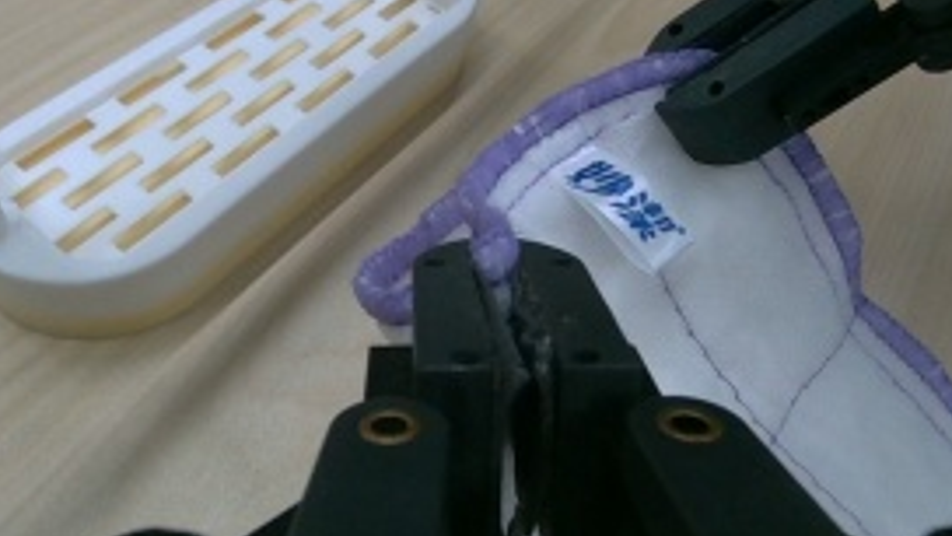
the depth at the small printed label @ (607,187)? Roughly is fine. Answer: Approx. 13 centimeters.
